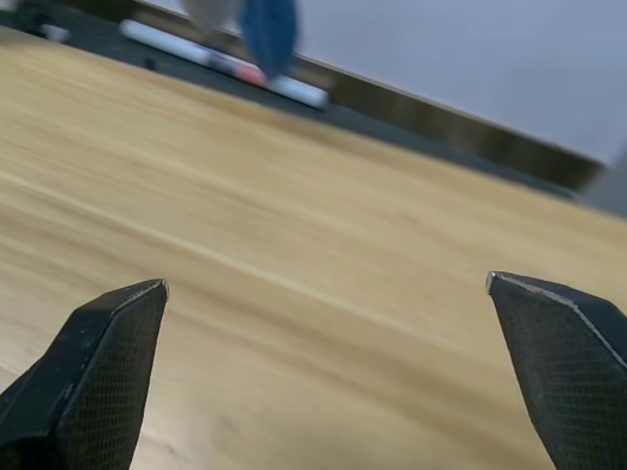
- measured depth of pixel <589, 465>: 0.071 m
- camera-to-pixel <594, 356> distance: 0.070 m
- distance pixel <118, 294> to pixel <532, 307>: 0.078 m
